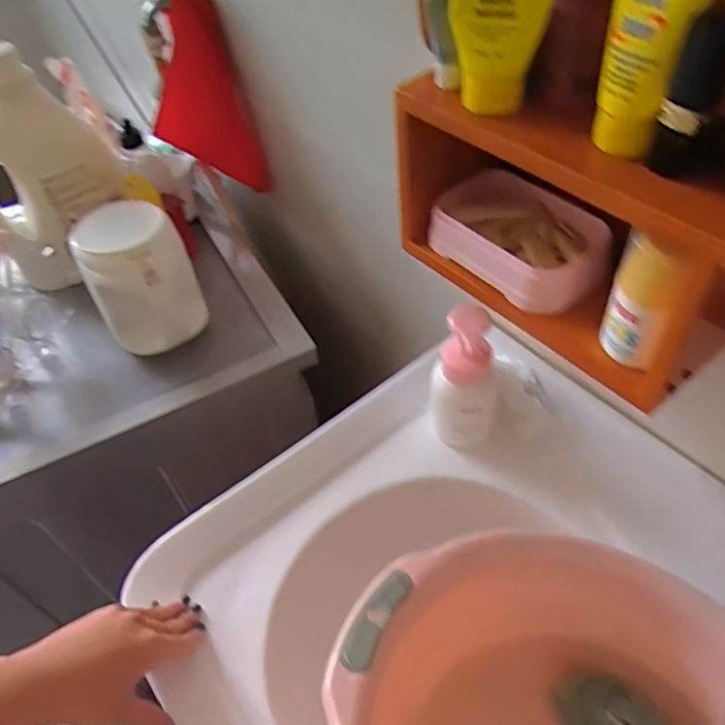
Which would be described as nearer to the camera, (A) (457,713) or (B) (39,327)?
(A) (457,713)

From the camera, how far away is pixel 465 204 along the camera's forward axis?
502 millimetres

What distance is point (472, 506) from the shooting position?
0.59 meters

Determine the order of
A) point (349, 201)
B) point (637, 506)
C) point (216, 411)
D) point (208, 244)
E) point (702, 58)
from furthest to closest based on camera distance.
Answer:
point (349, 201), point (208, 244), point (216, 411), point (637, 506), point (702, 58)

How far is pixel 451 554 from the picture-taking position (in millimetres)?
470

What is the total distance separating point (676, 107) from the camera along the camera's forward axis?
1.003 ft

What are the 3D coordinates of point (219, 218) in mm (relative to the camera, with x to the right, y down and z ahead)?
(-239, -241, 1024)

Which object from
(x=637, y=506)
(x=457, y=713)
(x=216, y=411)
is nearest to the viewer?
(x=457, y=713)

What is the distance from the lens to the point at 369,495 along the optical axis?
0.61 meters

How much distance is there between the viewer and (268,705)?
19.82 inches

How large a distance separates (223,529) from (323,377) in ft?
1.74

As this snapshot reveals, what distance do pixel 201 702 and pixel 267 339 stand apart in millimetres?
457

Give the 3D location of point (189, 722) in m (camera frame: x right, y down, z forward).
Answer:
(-0.136, 0.283, 0.481)

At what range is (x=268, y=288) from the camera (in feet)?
3.06

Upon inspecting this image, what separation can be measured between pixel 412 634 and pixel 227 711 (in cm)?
16.4

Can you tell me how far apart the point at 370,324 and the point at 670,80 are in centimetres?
79.8

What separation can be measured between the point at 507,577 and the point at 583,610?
68mm

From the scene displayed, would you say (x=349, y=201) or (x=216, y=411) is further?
(x=349, y=201)

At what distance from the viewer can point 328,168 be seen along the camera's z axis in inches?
46.05

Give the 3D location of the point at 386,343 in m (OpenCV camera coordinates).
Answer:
(0.043, -0.034, 1.102)

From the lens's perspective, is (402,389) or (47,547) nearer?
(402,389)

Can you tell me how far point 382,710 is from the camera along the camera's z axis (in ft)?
1.53

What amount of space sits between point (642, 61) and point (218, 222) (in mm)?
817
